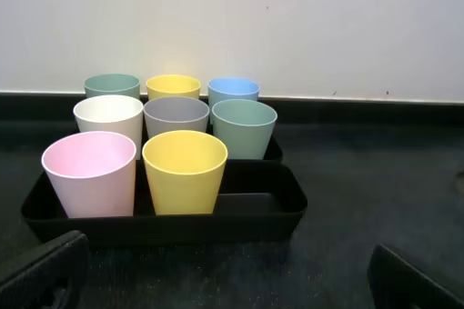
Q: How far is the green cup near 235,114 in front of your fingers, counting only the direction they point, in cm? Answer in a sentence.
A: The approach-axis offset between the TCP and the green cup near 235,114 is 28.9cm.
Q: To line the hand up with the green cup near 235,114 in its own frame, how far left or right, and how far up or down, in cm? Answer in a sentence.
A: The in-plane displacement from the gripper axis to the green cup near 235,114 amounts to 0.8cm right and 3.6cm down.
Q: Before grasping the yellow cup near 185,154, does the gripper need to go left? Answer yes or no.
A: Yes.
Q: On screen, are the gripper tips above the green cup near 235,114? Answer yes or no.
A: No.
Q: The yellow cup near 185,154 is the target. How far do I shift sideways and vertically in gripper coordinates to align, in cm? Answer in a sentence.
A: The sideways and vertical offset from the gripper's axis to the yellow cup near 185,154 is 4.1cm left and 4.8cm down.
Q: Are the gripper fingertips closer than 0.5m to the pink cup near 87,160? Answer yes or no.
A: Yes.
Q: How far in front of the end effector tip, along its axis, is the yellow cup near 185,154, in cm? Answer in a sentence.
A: Ignoring sideways offset, the yellow cup near 185,154 is ahead of the fingertips along the approach axis by 19.5cm.
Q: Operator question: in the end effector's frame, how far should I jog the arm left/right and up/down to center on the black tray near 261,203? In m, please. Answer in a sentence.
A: To center the black tray near 261,203 on the tool axis, the gripper moves 0.041m right and 0.118m down.
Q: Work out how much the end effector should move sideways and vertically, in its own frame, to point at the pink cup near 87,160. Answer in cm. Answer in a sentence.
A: To center the pink cup near 87,160 on the tool axis, the gripper moves 12.8cm left and 4.5cm down.
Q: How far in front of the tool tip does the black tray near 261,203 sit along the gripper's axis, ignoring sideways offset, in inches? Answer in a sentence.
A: In the pointing direction, the distance still to close between the jaws and the black tray near 261,203 is 8.5in.
